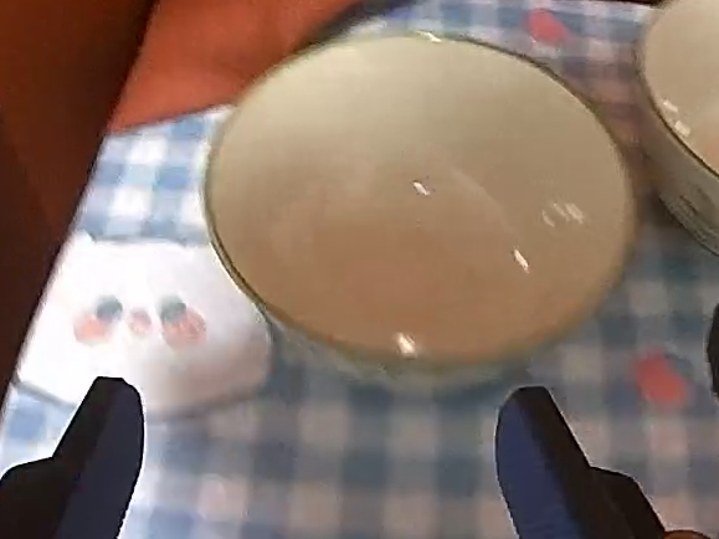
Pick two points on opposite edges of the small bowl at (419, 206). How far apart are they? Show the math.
True span ≈ 12.4 cm
Edge pixels: (206, 207), (633, 207)
Span in pixels = 633 - 206 = 427 px
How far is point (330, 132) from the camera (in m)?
0.255
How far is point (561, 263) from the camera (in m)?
0.225
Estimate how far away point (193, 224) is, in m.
0.299
